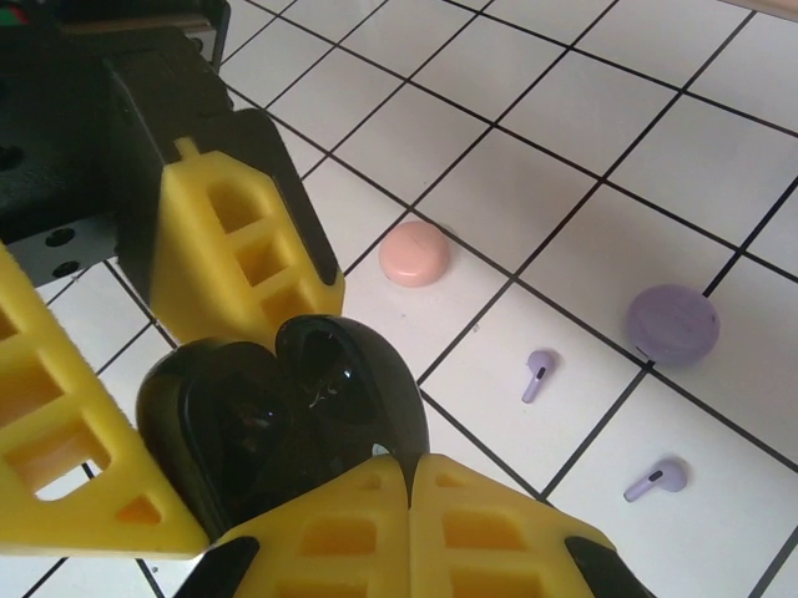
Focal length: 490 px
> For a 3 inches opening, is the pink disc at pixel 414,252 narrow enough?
yes
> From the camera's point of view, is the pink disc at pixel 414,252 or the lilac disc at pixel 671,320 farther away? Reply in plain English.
Probably the pink disc.
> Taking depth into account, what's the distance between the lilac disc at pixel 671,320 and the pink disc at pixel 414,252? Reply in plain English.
approx 6.5 inches
